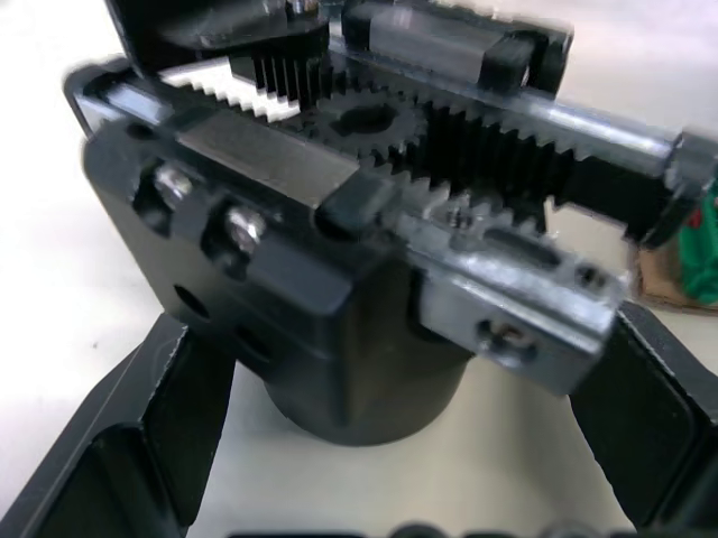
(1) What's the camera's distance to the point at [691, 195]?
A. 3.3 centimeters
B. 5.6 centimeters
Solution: B. 5.6 centimeters
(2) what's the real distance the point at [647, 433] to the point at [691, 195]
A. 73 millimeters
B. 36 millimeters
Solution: B. 36 millimeters
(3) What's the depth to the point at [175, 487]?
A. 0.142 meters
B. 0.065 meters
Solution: B. 0.065 meters
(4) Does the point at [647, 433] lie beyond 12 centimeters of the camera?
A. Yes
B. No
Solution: B. No
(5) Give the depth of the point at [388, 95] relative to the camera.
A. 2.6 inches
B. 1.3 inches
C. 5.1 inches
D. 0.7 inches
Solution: A. 2.6 inches
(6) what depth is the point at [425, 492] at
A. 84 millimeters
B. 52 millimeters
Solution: A. 84 millimeters
